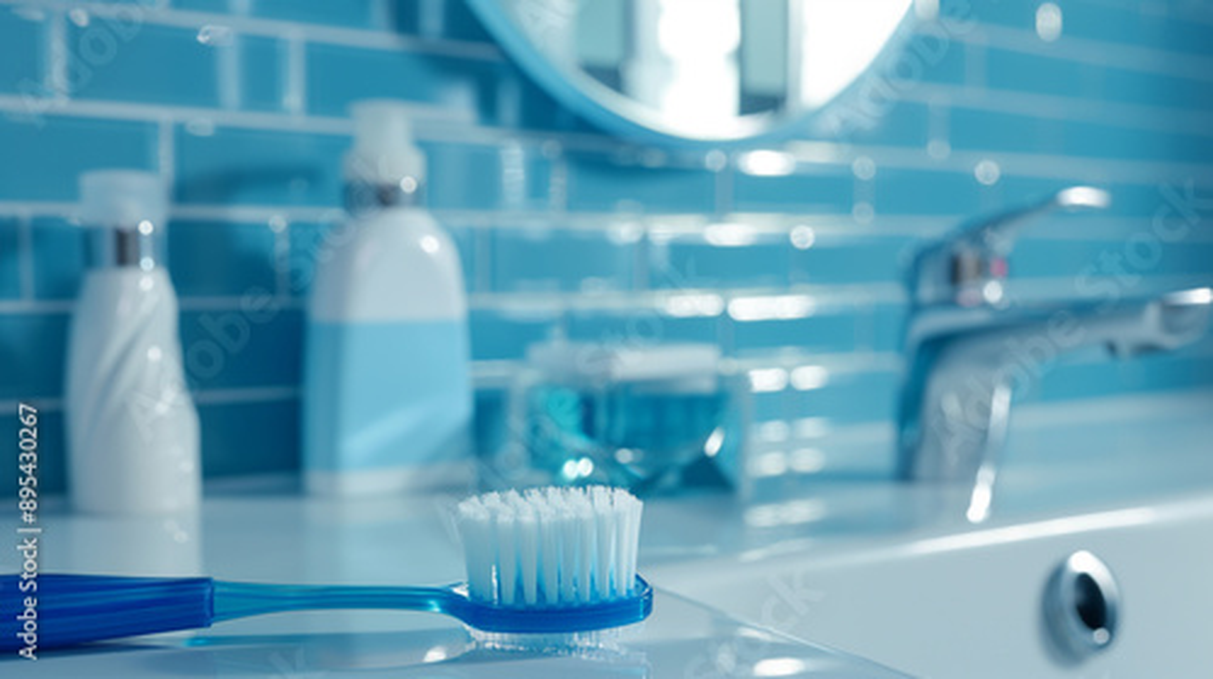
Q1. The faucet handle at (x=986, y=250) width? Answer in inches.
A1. 1.4 in or so.

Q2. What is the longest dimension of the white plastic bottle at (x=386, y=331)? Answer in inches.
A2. Maybe 6.1 in.

